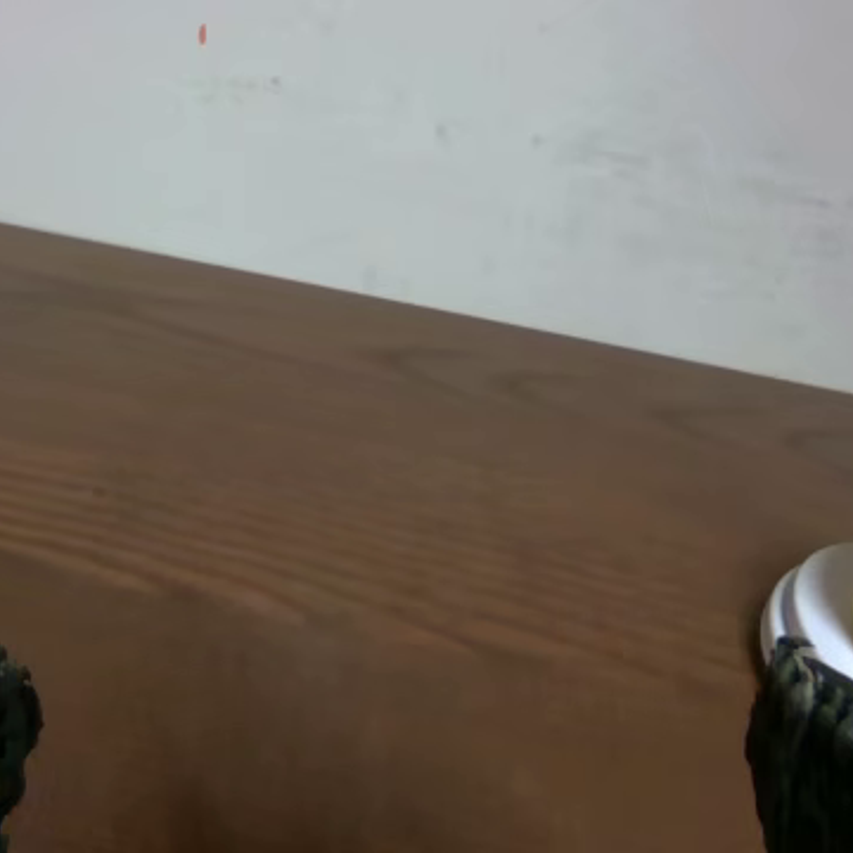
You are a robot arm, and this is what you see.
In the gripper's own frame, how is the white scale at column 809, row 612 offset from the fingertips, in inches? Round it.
right: 7, then down: 5, then forward: 7
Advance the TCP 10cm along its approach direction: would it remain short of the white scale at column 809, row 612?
Yes.
